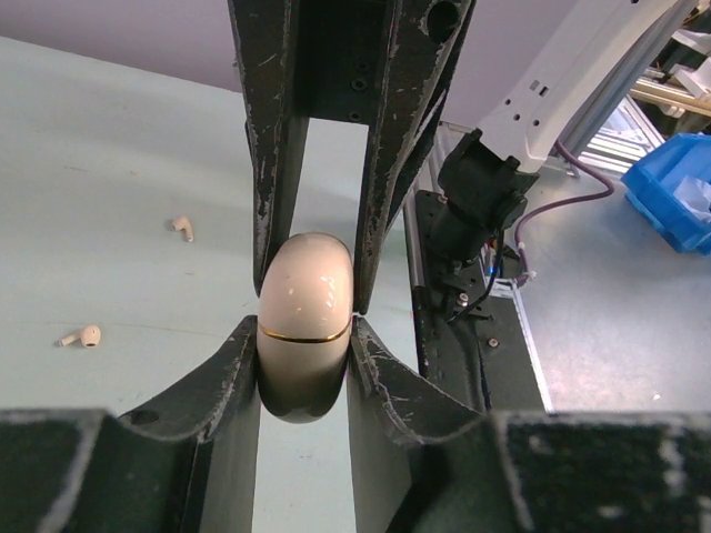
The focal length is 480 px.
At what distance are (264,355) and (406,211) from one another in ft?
1.718

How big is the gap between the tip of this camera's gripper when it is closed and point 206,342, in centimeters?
29.4

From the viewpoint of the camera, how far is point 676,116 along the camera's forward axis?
1210 millimetres

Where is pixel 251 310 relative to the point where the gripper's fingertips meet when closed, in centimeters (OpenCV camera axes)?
(-8.5, 2.3, 30.2)

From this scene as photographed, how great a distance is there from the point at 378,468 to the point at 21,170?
0.559 meters

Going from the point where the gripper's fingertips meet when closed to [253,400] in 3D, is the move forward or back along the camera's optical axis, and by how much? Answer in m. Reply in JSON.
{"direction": "back", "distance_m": 0.037}

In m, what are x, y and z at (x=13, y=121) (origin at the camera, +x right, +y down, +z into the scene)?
(-0.401, -0.170, 0.523)

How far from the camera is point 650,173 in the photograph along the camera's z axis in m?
0.773

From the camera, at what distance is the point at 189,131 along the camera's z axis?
605 mm

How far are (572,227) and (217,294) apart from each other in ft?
1.688

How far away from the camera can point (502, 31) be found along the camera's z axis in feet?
2.308

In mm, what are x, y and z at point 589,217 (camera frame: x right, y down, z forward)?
(343, -73, 737)

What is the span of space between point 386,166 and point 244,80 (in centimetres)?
4.4

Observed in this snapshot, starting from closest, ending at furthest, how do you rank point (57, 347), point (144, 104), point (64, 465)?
point (64, 465) < point (57, 347) < point (144, 104)

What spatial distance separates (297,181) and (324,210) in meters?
0.430

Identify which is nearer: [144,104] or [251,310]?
[251,310]

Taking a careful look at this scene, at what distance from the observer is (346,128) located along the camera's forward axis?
0.716m

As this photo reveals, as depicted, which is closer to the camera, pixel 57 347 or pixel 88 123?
pixel 57 347

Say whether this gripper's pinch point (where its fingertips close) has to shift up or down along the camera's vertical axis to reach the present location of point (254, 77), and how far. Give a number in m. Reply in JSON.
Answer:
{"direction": "up", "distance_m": 0.069}

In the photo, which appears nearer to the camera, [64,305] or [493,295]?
[64,305]

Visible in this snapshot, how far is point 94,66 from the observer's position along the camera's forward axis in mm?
644

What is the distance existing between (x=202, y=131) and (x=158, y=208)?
160mm

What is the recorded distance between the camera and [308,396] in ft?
0.382

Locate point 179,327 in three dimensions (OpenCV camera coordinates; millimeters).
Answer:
(-158, 54, 415)

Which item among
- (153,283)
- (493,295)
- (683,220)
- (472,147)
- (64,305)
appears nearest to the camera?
(64,305)

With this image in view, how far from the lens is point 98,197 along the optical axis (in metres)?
0.487

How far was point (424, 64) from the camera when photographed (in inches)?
4.82
